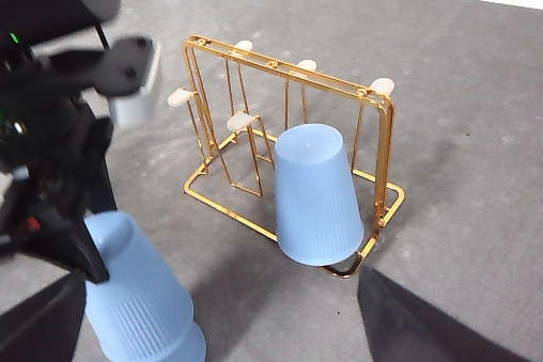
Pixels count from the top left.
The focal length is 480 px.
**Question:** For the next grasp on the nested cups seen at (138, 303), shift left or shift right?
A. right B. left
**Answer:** B

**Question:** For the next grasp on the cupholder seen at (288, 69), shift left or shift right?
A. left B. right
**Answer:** B

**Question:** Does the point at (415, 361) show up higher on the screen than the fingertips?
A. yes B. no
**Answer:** B

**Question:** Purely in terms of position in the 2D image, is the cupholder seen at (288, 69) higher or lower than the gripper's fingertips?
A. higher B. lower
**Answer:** A

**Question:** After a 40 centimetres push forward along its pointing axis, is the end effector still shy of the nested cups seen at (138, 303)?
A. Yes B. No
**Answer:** B

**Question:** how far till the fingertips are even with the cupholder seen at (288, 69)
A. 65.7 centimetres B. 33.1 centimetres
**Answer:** B

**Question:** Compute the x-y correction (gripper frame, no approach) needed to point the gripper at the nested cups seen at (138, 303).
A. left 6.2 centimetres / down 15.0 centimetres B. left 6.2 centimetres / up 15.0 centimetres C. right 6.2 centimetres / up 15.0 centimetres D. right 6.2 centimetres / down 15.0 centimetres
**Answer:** A

